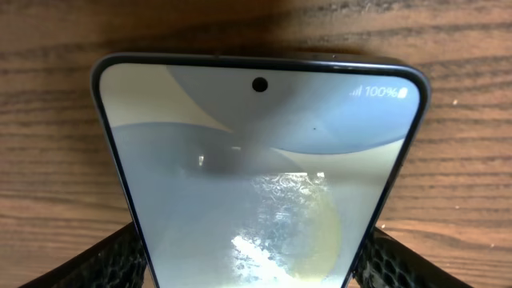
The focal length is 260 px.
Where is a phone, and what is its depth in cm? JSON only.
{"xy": [260, 142], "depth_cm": 6.7}
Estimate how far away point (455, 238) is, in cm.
11.5
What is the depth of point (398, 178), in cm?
9.5
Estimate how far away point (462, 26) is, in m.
0.066
